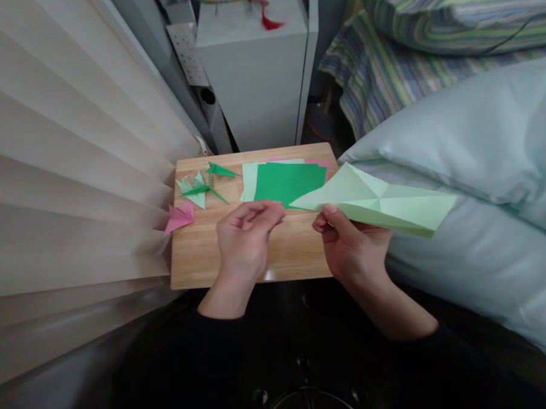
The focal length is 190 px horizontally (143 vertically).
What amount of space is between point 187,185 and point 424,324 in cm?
46.9

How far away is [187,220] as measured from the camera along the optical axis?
416mm

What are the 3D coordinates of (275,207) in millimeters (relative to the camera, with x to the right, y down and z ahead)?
(3, 4, 212)

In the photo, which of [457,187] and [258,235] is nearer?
[258,235]

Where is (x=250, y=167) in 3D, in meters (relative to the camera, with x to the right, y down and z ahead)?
(-0.056, -0.122, 0.470)

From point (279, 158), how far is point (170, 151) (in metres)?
0.275

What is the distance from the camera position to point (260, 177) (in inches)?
18.11

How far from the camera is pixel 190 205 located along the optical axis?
1.435ft

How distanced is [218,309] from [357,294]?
0.150 metres

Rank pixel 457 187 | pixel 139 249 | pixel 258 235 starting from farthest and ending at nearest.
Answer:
pixel 139 249
pixel 457 187
pixel 258 235

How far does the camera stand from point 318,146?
49.3 cm

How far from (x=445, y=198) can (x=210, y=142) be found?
857 mm

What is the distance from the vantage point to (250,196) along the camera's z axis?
44.0 centimetres

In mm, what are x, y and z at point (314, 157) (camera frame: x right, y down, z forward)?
(100, -151, 475)

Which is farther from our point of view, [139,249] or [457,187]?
[139,249]

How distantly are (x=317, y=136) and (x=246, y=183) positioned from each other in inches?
29.74

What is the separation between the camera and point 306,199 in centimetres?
23.2

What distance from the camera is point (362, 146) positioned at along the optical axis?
1.305 ft

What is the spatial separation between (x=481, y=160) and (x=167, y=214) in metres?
0.563

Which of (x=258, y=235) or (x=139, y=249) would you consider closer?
(x=258, y=235)

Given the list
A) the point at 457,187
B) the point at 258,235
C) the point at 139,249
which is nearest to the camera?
the point at 258,235

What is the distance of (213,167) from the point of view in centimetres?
43.4

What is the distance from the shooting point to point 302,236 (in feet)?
1.327
